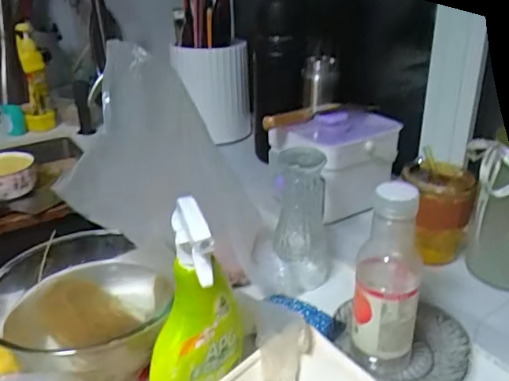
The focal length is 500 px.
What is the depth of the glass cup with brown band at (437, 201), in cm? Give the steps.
Edge pixels: (430, 150), (455, 258)
Physical size ≈ 14.1 cm
Apparent size = sqrt((455 - 430)^2 + (258 - 150)^2) = 111 px
Depth = focal length * physical size / apparent size = 500 * 14.1 / 111 = 63.5 cm
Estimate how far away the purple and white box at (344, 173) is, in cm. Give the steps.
Edge pixels: (268, 156), (397, 156)
Physical size ≈ 19.5 cm
Apparent size = 397 - 268 = 129 px
Depth = focal length * physical size / apparent size = 500 * 19.5 / 129 = 75.6 cm
